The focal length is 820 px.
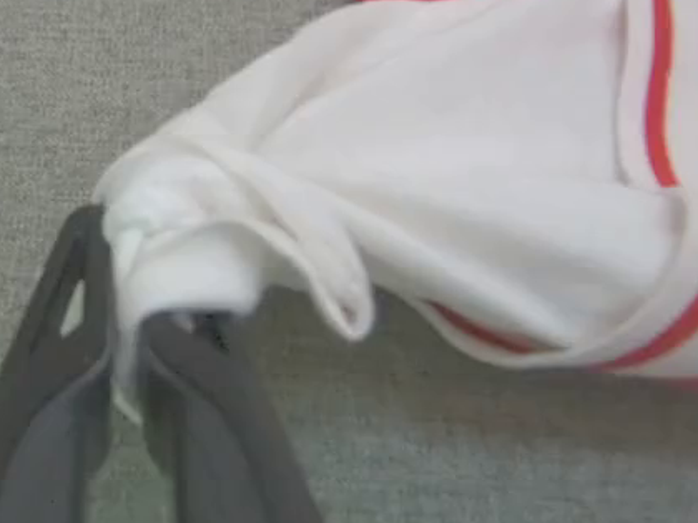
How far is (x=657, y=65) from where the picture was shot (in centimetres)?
15.6

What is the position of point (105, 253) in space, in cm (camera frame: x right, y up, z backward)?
(-2.8, 0.1, -9.2)

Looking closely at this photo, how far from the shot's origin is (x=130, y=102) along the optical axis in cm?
15.4

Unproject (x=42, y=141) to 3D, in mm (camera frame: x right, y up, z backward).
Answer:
(-57, 22, -145)

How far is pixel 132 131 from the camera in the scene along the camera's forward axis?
0.15 meters

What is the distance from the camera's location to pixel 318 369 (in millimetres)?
139

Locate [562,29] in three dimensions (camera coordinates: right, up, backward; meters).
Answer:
(0.035, 0.040, -0.150)

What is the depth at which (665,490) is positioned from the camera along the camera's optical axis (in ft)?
0.47

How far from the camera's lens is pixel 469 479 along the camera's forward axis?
13.8cm

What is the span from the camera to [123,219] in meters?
0.10

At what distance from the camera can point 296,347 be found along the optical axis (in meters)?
0.14

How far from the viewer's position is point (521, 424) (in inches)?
5.65
